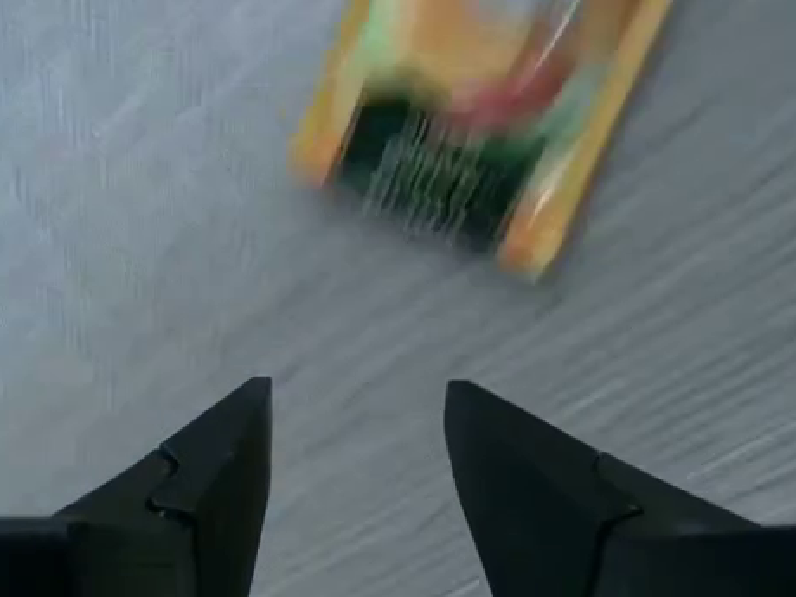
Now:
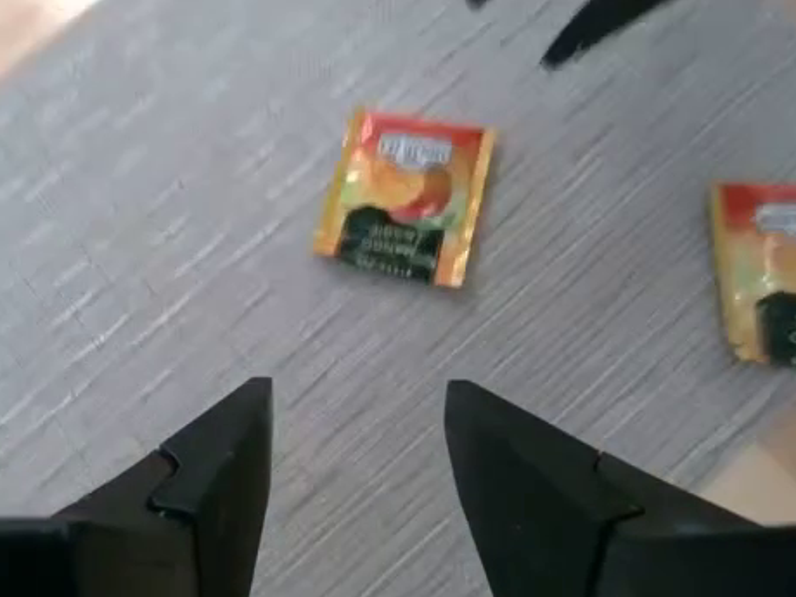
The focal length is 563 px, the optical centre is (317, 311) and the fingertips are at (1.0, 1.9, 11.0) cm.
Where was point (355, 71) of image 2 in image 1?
out of view
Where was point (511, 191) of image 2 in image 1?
[692, 78]
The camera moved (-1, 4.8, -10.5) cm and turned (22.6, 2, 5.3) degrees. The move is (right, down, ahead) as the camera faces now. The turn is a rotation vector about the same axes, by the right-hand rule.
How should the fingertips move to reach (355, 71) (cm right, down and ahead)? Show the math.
In image 1: out of view, so can't triangulate
Estimated depth ≈ 26.7 cm
Right of the camera = (x - centre x) × depth / focal length = (355 - 317) × 26.7 / 563 = 1.8 cm
Down from the camera = (y - centre y) × depth / focal length = (71 - 311) × 26.7 / 563 = -11.4 cm
Offset = (right, down, depth) - fingertips = (1.8, -11.4, 26.7) - (1.0, 1.9, 11.0) = (0.8, -13.3, 15.7) cm
Between the fingers? no
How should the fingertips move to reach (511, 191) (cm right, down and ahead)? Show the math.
In image 1: (692, 78)
Lens distortion: small
Without the rotation = (692, 78) rotated by (-22.6, -2, -5.3) degrees = (623, 286)
Parallax in x = 623 - 511 = 112 px
Pixels from centre = 623 - 317 = 306 px
Depth = (focal length × move right - pixels from centre × move ahead) / parallax = (563 × (-1) - 306 × (-10.5)) / 112 = (-563 - (-3213)) / 112 = 2650 / 112 = 23.7 cm
Right of the camera = (x - centre x) × depth / focal length = (511 - 317) × 23.7 / 563 = 8.2 cm
Down from the camera = (y - centre y) × depth / focal length = (191 - 311) × 23.7 / 563 = -5.1 cm
Offset = (right, down, depth) - fingertips = (8.2, -5.1, 23.7) - (1.0, 1.9, 11.0) = (7.2, -7.0, 12.7) cm
Between the fingers? no
